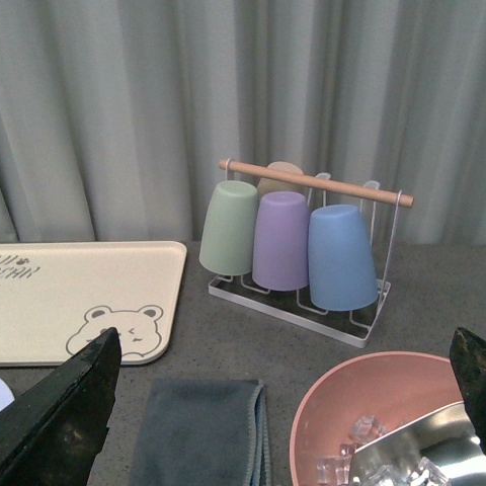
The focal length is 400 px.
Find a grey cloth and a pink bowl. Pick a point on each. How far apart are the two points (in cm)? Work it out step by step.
Grey cloth: pixel (201, 434), depth: about 38.4 cm
Pink bowl: pixel (398, 387), depth: about 35.4 cm
Offset in the image plane: about 18.5 cm
Depth offset = 38.4 - 35.4 = 3.0 cm
Total distance = sqrt(offset in the image plane^2 + depth offset^2) = sqrt(18.5^2 + 3.0^2) = 18.7 cm
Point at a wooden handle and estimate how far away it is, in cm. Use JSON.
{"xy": [350, 189], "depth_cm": 49.4}
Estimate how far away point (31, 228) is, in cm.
71.8
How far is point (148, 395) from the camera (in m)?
0.436
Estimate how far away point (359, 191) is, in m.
0.489
